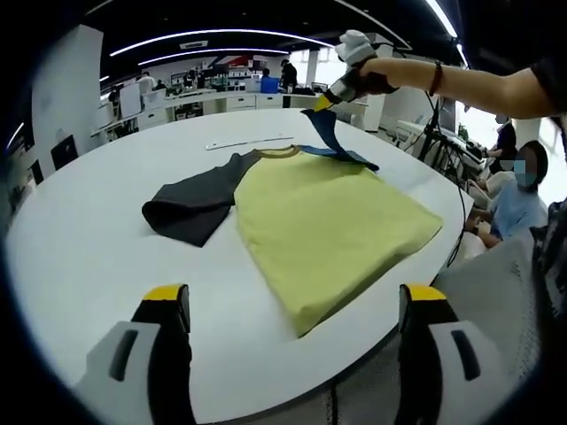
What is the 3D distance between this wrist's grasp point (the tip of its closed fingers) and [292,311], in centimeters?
7.0

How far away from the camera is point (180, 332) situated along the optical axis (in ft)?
0.203

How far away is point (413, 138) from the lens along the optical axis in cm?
190.0

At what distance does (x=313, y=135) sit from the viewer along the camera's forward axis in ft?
2.137

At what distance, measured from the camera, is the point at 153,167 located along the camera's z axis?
396 mm

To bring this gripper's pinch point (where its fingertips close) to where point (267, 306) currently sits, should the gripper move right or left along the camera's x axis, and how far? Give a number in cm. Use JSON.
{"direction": "left", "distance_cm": 2.3}

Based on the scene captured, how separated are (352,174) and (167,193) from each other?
1.309 feet

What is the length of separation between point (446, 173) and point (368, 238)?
214.0cm

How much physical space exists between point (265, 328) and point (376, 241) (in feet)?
0.634

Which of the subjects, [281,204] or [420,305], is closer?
[420,305]

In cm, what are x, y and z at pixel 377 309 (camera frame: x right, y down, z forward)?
(10.1, 11.9, 17.8)

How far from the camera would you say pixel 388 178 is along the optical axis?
445 millimetres

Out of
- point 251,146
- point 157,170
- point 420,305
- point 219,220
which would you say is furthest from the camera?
point 251,146

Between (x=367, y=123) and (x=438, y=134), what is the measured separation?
3.987m

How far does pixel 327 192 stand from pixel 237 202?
0.542ft

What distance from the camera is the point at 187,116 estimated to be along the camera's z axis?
12.408 ft

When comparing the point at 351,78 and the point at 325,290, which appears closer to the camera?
the point at 325,290

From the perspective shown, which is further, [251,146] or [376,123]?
[376,123]

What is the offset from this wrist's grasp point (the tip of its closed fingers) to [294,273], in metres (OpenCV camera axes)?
(0.006, 0.026, 0.085)

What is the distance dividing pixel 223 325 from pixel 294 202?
0.727 feet

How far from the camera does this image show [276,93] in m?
2.313

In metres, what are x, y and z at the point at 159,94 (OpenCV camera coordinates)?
(-1.550, -1.329, 1.461)

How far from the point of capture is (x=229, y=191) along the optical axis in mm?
327

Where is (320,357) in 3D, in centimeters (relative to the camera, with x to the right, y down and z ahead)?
(2.8, 14.4, 13.6)

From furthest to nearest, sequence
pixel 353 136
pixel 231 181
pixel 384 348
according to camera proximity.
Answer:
1. pixel 353 136
2. pixel 231 181
3. pixel 384 348

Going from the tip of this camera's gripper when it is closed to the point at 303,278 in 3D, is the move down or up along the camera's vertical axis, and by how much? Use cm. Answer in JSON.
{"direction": "down", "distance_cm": 3.0}

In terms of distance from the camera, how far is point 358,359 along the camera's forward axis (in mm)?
132
